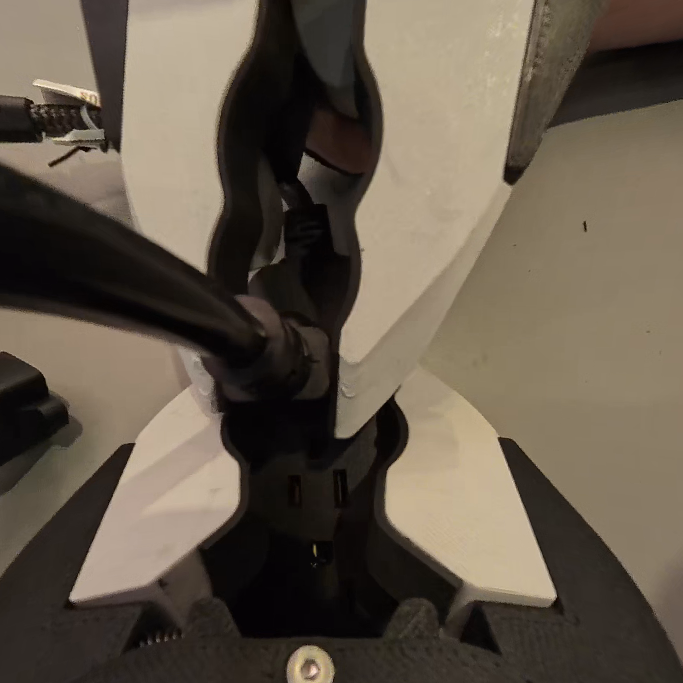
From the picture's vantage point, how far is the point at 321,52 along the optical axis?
4.09 inches

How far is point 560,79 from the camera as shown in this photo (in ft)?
0.235

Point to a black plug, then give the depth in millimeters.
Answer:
(284, 366), 70 millimeters

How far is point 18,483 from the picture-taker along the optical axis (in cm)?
12.8

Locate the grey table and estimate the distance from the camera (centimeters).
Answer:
[623,377], 15.7 centimeters

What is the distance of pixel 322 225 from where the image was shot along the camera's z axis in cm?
13.5

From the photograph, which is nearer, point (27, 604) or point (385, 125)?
point (27, 604)

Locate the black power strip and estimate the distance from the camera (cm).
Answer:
[318, 515], 13.0 cm

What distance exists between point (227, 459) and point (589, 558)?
0.069 meters

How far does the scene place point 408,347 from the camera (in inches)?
3.14

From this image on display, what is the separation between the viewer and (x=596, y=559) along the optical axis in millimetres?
65

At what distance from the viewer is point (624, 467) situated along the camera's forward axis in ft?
0.471

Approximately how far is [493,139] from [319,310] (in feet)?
0.205

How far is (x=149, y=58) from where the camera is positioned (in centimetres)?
8.1

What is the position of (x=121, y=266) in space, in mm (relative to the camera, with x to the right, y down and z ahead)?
(-20, -7, 37)

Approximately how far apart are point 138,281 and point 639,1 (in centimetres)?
23.9

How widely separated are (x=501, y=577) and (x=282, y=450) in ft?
0.245

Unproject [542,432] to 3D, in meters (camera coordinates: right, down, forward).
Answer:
(0.072, 0.034, 0.147)

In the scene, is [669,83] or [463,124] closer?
[463,124]

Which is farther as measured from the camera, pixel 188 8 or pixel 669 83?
pixel 669 83
